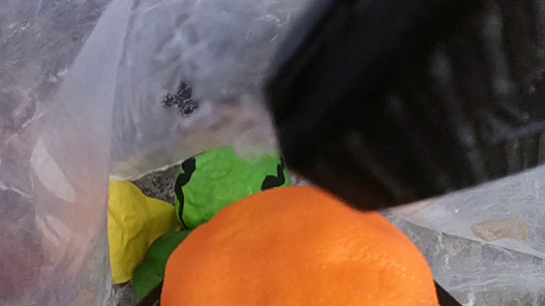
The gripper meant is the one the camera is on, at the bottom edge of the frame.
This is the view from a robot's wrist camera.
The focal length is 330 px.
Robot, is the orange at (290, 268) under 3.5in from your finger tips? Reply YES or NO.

YES

